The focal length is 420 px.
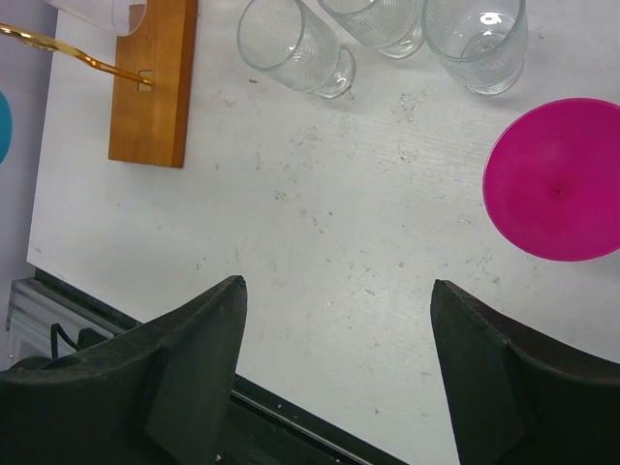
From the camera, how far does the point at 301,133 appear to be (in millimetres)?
468

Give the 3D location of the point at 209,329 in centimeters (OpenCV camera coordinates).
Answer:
(-2.5, 2.5, 10.9)

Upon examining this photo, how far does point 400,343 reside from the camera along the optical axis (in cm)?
41.8

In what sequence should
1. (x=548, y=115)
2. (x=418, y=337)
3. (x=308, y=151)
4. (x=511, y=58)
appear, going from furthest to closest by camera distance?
1. (x=308, y=151)
2. (x=418, y=337)
3. (x=511, y=58)
4. (x=548, y=115)

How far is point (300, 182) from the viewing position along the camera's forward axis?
0.470 m

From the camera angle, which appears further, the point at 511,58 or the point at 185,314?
the point at 511,58

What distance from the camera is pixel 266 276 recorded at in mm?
496

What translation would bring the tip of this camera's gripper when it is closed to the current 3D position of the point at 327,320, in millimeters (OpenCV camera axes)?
(10, 77, 309)

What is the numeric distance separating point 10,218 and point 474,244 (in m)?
0.721

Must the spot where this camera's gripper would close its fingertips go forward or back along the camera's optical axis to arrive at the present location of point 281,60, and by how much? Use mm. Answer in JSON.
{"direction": "forward", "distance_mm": 205}

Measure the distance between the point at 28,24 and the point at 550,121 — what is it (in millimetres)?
751

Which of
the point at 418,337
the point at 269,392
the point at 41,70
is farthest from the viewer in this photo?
the point at 41,70

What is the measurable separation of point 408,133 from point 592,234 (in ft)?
0.743

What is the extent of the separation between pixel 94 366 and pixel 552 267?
0.370 meters

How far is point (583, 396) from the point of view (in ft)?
0.172

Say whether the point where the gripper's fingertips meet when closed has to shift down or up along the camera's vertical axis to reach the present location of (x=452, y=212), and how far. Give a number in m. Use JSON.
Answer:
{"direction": "up", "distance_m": 0.037}

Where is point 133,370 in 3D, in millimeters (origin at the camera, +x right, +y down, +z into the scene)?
(-29, 23, 72)

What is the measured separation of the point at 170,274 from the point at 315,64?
13.61 inches

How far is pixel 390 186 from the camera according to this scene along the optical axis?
0.418m

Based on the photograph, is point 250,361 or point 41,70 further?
point 41,70

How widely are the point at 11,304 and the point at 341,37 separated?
0.709m

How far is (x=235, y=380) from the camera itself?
525 millimetres

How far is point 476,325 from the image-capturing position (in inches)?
3.77

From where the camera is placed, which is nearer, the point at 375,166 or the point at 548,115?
the point at 548,115

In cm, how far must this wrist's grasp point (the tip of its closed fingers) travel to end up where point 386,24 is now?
26.4

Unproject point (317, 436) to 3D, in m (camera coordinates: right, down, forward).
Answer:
(0.009, 0.230, 0.473)

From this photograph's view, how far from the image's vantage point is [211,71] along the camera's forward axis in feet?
1.732
